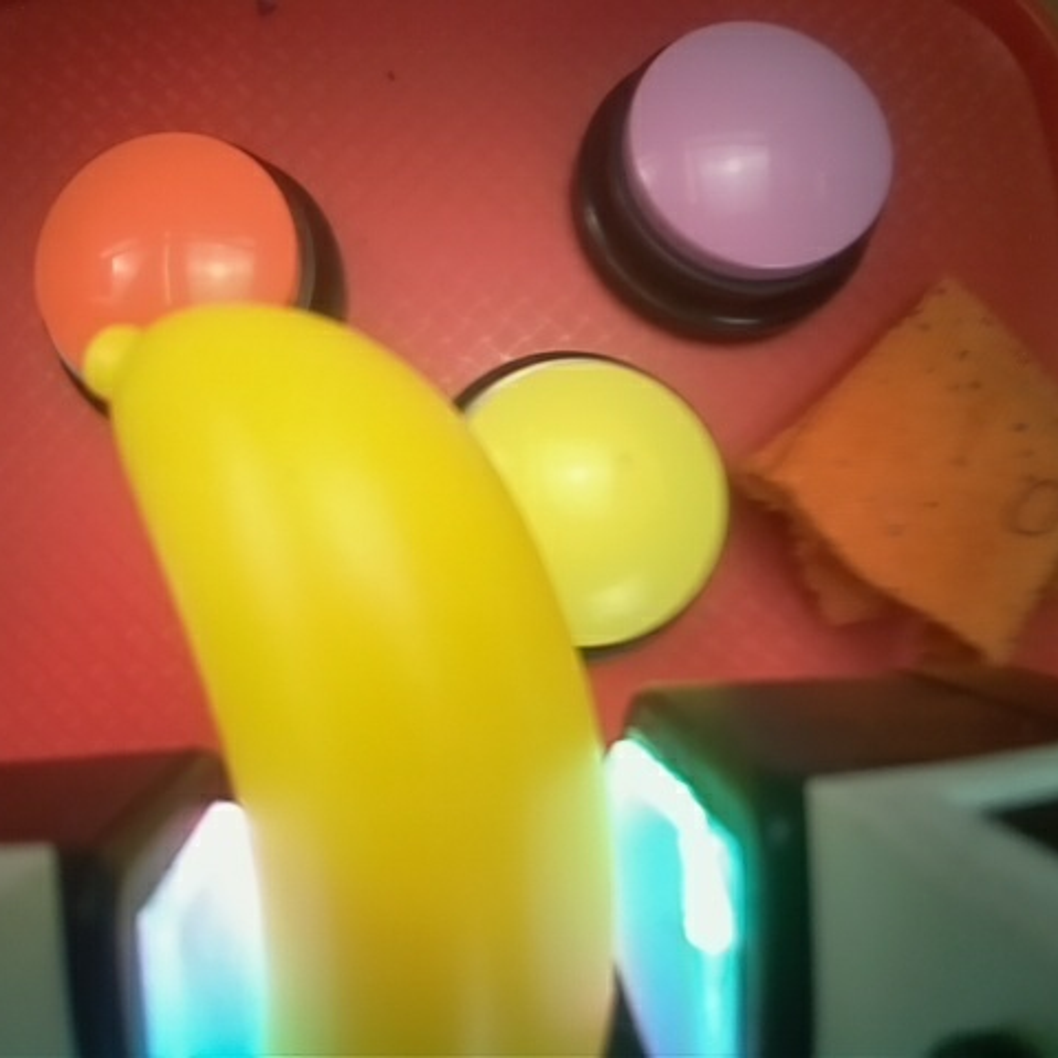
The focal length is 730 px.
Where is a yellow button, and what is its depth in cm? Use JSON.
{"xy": [609, 497], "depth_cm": 17.7}
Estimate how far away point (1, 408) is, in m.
0.212
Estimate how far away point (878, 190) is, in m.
0.176
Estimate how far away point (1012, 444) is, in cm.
17.1
